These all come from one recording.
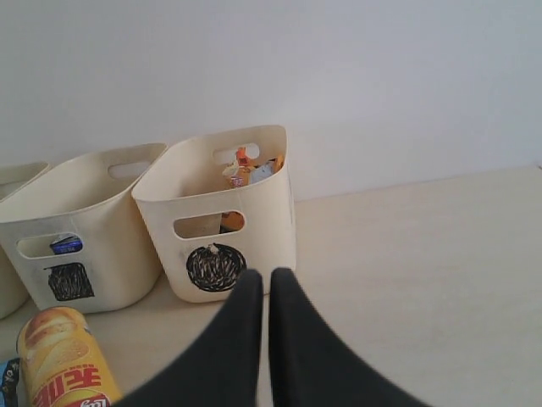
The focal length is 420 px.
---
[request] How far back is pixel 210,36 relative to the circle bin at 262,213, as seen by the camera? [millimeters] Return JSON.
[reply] {"estimate_mm": 152}
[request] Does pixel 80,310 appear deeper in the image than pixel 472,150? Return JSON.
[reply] {"estimate": false}
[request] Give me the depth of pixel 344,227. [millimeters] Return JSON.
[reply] {"estimate_mm": 607}
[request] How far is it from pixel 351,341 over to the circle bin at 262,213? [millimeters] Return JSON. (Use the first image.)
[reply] {"estimate_mm": 154}
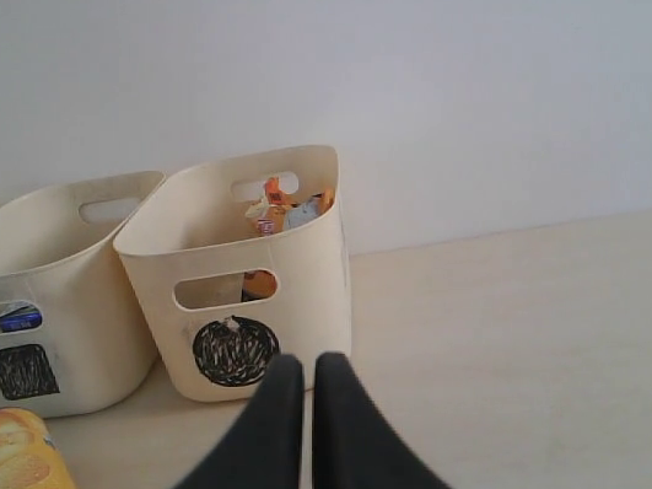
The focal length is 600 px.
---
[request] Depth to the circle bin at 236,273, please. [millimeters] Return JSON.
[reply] {"estimate_mm": 436}
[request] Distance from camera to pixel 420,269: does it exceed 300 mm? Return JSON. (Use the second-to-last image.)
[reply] {"estimate": true}
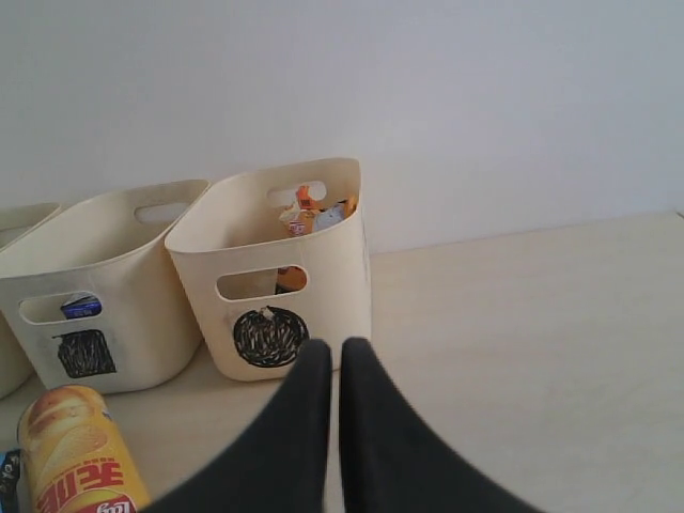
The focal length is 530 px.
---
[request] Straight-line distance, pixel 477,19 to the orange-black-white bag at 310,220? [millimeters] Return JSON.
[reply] {"estimate_mm": 292}
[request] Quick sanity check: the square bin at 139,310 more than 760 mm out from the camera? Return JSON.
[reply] {"estimate": false}
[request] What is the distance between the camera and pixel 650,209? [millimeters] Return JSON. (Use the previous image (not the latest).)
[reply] {"estimate_mm": 684}
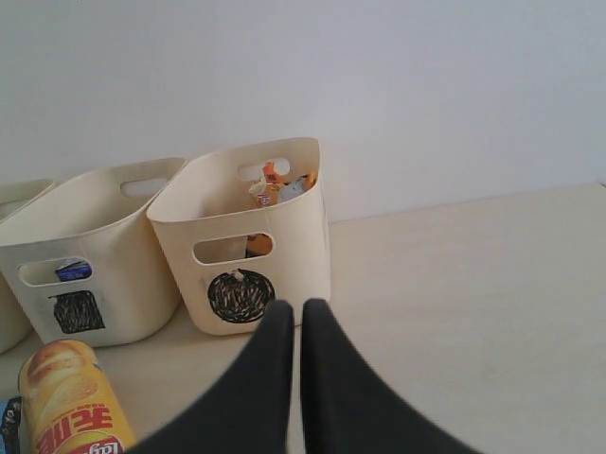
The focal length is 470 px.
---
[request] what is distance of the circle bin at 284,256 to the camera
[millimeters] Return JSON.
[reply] {"estimate_mm": 452}
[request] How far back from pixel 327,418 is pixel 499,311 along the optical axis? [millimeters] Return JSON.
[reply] {"estimate_mm": 390}
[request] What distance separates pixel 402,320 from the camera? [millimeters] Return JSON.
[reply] {"estimate_mm": 471}
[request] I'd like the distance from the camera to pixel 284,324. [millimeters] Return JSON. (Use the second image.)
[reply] {"estimate_mm": 460}
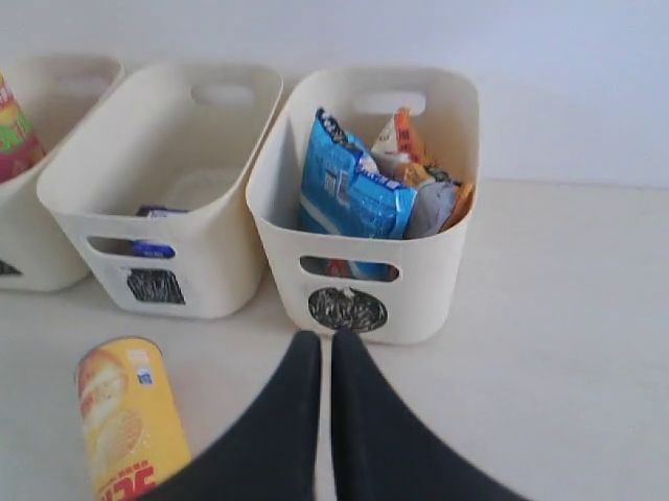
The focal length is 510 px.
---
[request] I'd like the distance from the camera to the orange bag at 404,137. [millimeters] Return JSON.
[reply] {"estimate_mm": 493}
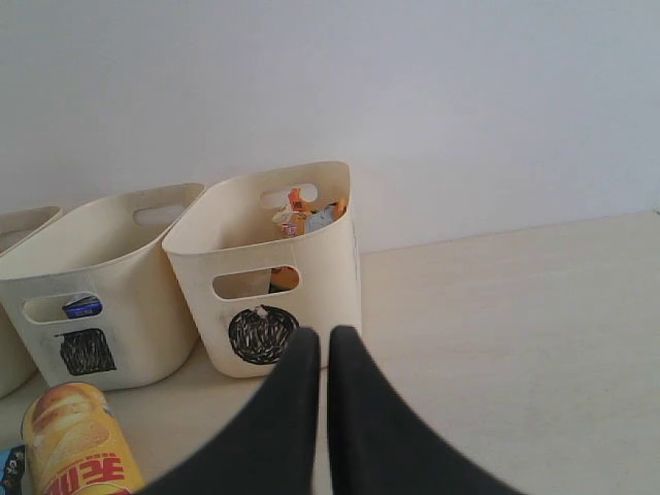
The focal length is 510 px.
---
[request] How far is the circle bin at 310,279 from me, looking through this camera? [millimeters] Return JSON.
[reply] {"estimate_mm": 447}
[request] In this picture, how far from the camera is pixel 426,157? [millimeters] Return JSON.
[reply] {"estimate_mm": 652}
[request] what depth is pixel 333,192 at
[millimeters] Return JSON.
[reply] {"estimate_mm": 636}
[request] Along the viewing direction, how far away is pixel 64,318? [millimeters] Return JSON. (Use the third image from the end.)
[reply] {"estimate_mm": 496}
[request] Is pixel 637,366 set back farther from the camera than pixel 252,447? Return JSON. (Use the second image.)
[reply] {"estimate": true}
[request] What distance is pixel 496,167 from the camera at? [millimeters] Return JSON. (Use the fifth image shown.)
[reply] {"estimate_mm": 606}
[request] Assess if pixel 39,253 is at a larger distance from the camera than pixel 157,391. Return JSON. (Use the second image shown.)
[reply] {"estimate": true}
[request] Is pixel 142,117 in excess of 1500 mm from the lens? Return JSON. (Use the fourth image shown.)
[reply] {"estimate": false}
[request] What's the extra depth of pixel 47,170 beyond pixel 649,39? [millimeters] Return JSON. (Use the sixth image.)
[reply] {"estimate_mm": 93}
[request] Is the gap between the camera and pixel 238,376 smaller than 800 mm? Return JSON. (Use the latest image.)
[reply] {"estimate": true}
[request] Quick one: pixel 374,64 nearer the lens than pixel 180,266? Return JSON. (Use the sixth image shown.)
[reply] {"estimate": false}
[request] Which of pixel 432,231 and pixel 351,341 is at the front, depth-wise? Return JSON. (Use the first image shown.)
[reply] {"estimate": "pixel 351,341"}
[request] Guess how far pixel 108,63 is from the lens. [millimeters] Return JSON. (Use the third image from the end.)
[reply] {"estimate_mm": 617}
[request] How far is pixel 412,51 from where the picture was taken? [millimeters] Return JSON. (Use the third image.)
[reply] {"estimate_mm": 597}
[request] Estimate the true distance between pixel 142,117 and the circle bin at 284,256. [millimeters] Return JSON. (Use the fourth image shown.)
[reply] {"estimate_mm": 332}
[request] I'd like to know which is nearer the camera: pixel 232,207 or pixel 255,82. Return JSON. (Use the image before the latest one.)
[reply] {"estimate": "pixel 232,207"}
